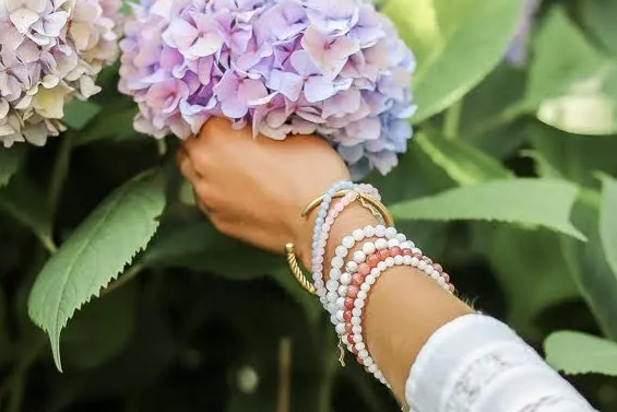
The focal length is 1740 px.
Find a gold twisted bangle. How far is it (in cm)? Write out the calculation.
Pixel: (315, 204)
Opposite edges: (291, 270), (374, 197)
Apparent size = √((374 - 291)² + (270 - 197)²) = 111 px
True size ≈ 5.1 cm
Distance = focal length × true size / apparent size = 1740 × 5.1 / 111 = 79.9 cm
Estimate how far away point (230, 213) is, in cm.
84.5
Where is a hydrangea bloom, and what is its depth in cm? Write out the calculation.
Pixel: (269, 49)
Opposite edges: (133, 14), (408, 86)
Apparent size = √((408 - 133)² + (86 - 14)²) = 284 px
True size ≈ 13.6 cm
Distance = focal length × true size / apparent size = 1740 × 13.6 / 284 = 83.3 cm
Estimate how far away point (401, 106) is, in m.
0.86
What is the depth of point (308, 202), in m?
0.80
